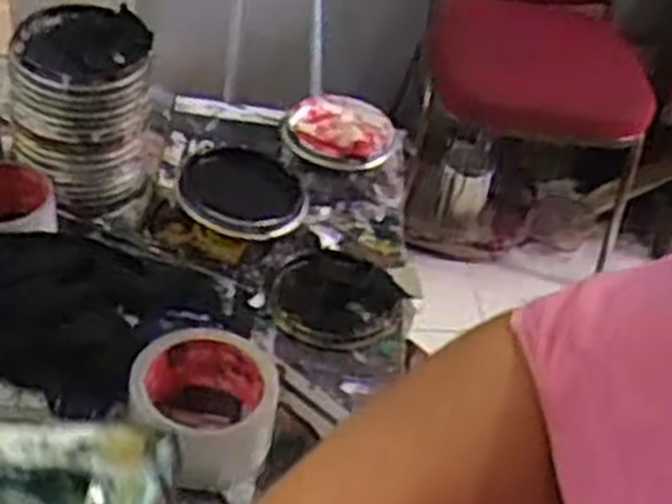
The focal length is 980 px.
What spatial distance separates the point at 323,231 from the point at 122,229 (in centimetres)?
16.7

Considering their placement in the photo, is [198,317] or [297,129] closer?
[198,317]

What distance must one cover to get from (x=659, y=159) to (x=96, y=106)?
1829mm

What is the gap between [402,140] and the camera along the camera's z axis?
95.3 cm

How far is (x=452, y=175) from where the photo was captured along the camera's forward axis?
209.9 centimetres

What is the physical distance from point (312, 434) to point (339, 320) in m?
0.110

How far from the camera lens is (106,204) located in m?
0.780

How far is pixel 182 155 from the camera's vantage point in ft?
2.960

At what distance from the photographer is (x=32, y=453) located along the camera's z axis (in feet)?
1.535

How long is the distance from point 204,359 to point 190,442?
0.065 meters

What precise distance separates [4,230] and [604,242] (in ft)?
5.916

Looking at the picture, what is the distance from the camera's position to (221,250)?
75.5cm

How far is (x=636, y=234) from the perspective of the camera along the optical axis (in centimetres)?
229.3

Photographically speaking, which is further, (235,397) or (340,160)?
(340,160)

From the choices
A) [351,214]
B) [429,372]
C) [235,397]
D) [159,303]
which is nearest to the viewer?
[429,372]

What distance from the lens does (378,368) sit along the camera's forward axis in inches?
28.20

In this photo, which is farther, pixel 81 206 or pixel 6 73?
pixel 81 206

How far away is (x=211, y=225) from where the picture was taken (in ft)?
2.460

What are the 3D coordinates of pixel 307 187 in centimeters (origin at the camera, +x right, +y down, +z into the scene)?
(-2.6, -5.6, 85.7)

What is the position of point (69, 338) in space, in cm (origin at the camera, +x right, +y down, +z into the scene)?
(-18.7, 6.0, 68.0)

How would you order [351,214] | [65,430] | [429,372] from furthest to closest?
[351,214]
[65,430]
[429,372]

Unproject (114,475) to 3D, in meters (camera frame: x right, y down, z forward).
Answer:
(-0.104, 0.105, 0.458)

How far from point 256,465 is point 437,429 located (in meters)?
0.259
